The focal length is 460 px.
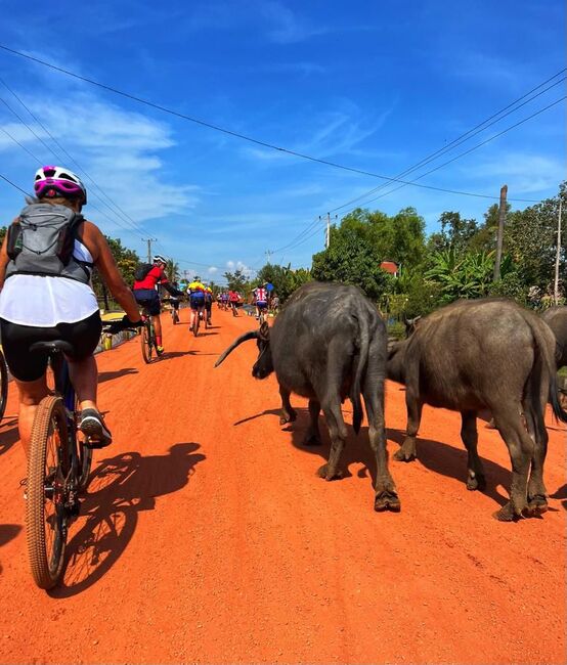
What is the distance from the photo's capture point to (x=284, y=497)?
3.93m

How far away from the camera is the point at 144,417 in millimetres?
6109

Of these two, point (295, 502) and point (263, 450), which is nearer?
point (295, 502)

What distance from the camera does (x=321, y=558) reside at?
3043 mm

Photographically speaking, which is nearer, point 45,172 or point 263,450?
point 45,172

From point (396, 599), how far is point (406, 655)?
1.36 ft

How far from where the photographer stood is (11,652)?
2.23 meters

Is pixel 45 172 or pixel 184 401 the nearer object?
pixel 45 172

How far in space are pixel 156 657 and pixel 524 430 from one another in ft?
10.3

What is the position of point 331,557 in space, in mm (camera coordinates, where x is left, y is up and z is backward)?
(-318, -1500, -3057)

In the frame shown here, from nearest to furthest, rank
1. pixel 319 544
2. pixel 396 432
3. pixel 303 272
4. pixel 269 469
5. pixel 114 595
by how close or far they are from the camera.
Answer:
pixel 114 595 < pixel 319 544 < pixel 269 469 < pixel 396 432 < pixel 303 272

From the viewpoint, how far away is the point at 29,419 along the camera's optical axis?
289cm

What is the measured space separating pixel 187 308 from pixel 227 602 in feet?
197

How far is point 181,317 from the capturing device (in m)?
35.2

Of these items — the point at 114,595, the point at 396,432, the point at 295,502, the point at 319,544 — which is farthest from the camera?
the point at 396,432

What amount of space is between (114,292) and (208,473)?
2.05 m

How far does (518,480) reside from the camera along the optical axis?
3.73 metres

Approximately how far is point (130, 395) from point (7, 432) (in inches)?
77.7

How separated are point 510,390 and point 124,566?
318 cm

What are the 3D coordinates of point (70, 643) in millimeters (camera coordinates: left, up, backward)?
(1065, -1550, -2285)

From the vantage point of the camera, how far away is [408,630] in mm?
2400

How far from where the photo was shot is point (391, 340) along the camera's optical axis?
6.31 meters

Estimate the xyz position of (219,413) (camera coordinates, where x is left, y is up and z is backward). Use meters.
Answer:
(0.91, -1.15, -6.49)
